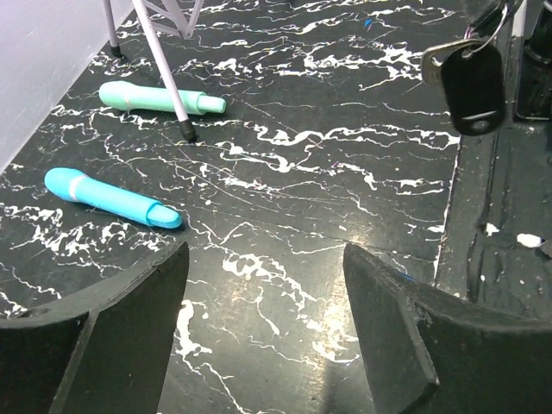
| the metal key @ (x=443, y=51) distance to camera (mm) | 128 |
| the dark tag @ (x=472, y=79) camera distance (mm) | 131 |
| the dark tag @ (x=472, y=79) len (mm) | 35 |
